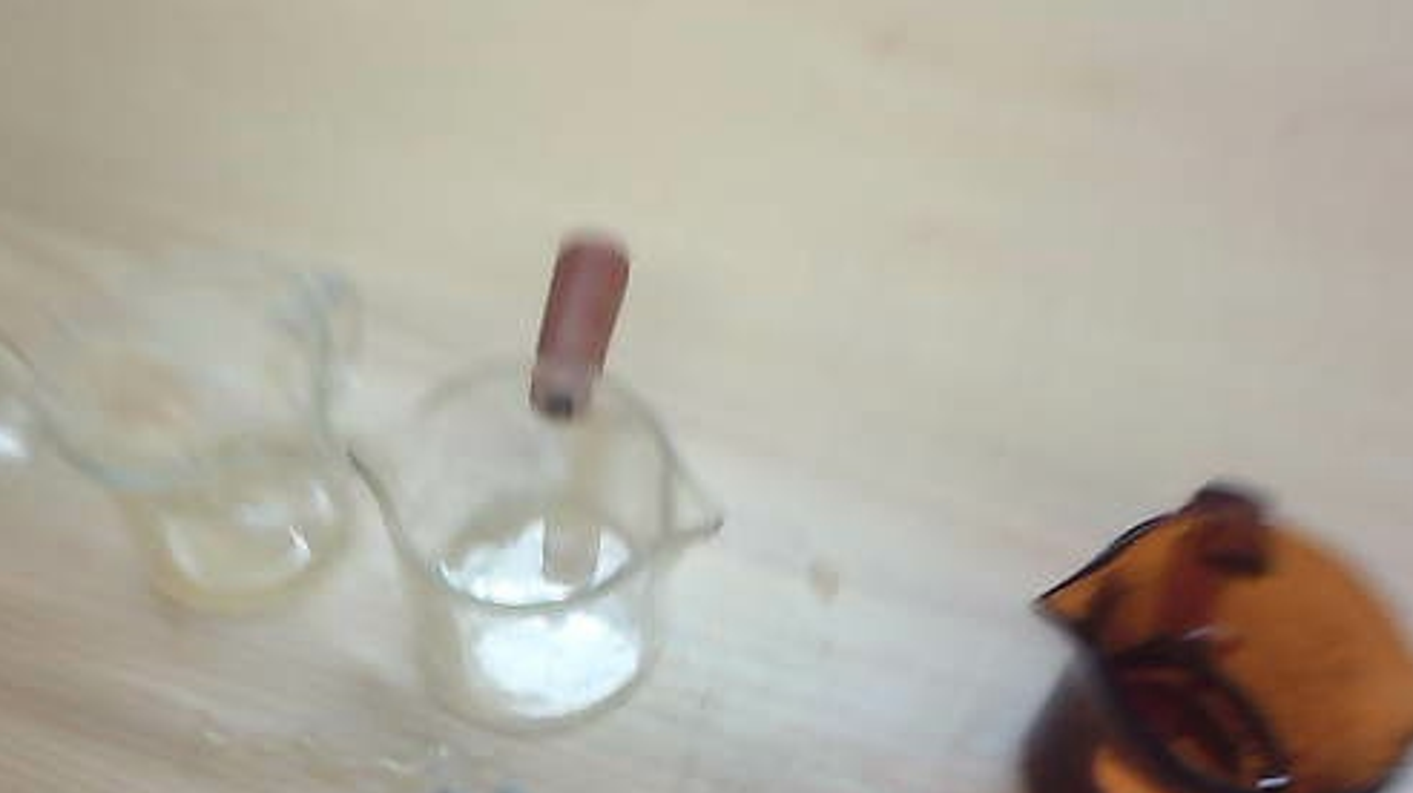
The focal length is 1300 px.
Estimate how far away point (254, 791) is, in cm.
28.0
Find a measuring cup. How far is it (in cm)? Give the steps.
Position in the image: (538, 527)
Edge pixels: (407, 582), (696, 488)
Span in the image = sqrt((696 - 407)**2 + (582 - 488)**2) = 304 px
Physical span ~ 7.5 cm
Distance from the camera = focal length * physical span / span in the image = 1300 * 7.5 / 304 = 32.1 cm
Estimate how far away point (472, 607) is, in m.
0.305
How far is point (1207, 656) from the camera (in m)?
0.266
